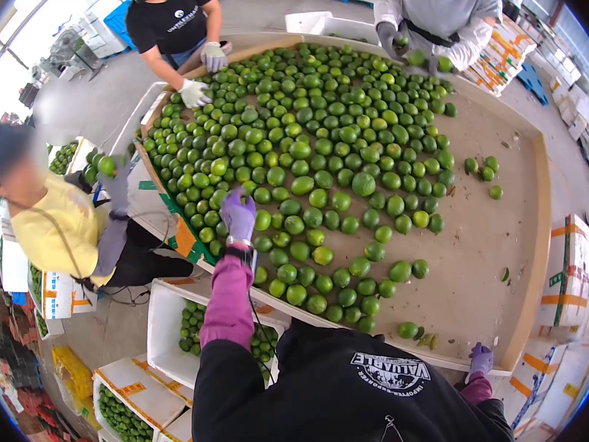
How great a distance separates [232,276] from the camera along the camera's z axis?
42.9cm

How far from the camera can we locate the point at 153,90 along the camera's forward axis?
3.437 feet

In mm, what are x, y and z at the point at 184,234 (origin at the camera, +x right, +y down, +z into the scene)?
(-335, 42, 631)

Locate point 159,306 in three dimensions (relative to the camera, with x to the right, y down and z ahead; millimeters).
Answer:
(-554, 358, 769)

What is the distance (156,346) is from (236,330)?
77.2cm

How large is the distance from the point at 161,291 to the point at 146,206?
1.142 feet

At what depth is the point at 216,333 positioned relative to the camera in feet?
1.054

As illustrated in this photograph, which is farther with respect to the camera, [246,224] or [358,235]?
[358,235]

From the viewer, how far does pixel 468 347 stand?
482 mm

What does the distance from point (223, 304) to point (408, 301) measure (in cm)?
49.9

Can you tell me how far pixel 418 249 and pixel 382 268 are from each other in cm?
12.6

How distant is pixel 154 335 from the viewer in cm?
76.4

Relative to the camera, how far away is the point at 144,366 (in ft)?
3.012

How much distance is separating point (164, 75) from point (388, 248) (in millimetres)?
1064

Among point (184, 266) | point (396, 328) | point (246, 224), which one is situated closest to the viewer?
point (246, 224)

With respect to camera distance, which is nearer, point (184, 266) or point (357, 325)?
point (357, 325)

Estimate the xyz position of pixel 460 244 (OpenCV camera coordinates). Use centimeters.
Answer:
(52.9, 7.8, 57.7)

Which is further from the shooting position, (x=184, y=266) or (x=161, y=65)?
(x=184, y=266)

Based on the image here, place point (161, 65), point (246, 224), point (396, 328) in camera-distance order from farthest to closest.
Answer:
point (161, 65) → point (396, 328) → point (246, 224)

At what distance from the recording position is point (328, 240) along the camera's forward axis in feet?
2.092

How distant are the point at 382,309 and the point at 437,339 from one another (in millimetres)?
225

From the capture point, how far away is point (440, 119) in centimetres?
65.2

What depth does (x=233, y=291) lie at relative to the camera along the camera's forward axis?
41.9cm
